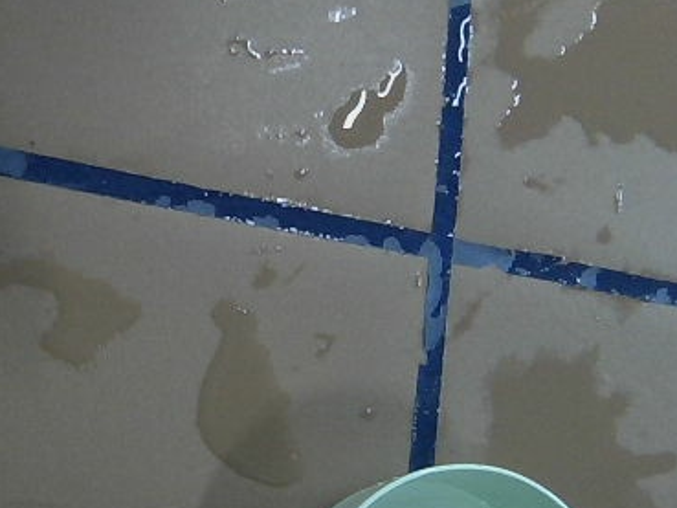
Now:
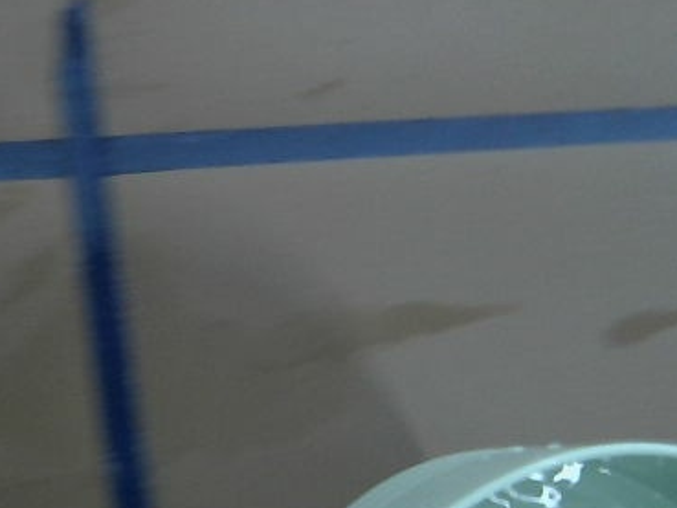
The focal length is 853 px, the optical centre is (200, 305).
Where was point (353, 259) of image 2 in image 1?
out of view
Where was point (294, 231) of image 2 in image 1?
out of view
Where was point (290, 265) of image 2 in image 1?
out of view
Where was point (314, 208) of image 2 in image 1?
out of view
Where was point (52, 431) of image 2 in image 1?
out of view
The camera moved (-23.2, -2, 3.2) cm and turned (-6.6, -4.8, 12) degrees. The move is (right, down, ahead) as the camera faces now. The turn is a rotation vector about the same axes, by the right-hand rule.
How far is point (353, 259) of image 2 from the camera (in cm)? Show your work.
Same point in image 1: out of view, so can't triangulate
Depth by eye ≈ 23.2 cm
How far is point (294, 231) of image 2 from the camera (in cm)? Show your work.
Same point in image 1: out of view, so can't triangulate
Depth by eye ≈ 22.9 cm
